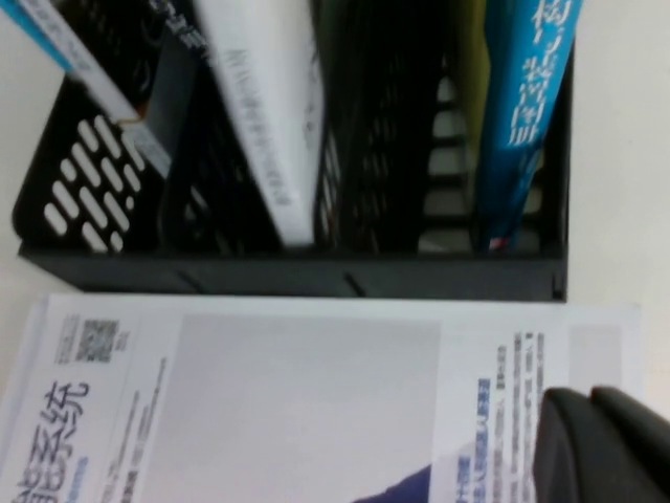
Prompt: Pixel [645, 311] is it farther from camera than pixel [243, 69]?
A. Yes B. No
Response: A

Prompt: More than 21 centimetres between the camera and pixel [595, 249]?
A. Yes B. No
Response: A

Prompt: For this image, determine the depth of pixel [216, 147].
A. 276 centimetres B. 135 centimetres C. 32 centimetres D. 66 centimetres
Response: C

Prompt: So how far away from us is pixel [32, 465] in this picture?
A. 31 centimetres B. 7 centimetres C. 4 centimetres D. 15 centimetres
Response: A

